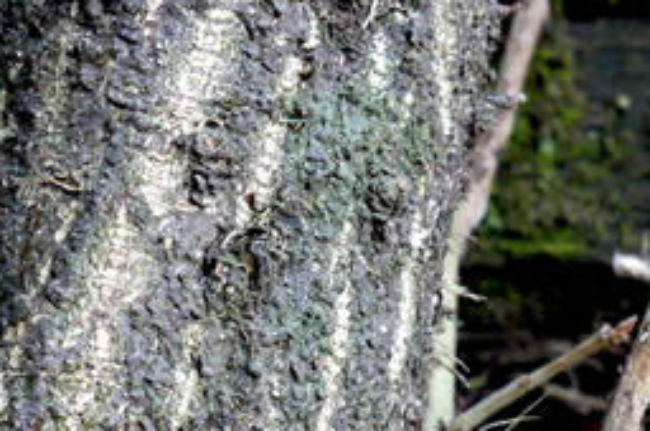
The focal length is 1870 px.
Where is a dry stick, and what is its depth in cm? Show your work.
Pixel: (542, 376)
Edge pixels: (450, 429), (636, 320)
Size in pixels = √((636 − 450)² + (429 − 320)²) = 216 px
Physical size ≈ 4.0 cm
Depth = focal length × physical size ÷ size in pixels = 1870 × 4.0 ÷ 216 = 34.6 cm
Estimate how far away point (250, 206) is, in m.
0.28
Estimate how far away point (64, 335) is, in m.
0.28
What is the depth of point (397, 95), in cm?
28.9
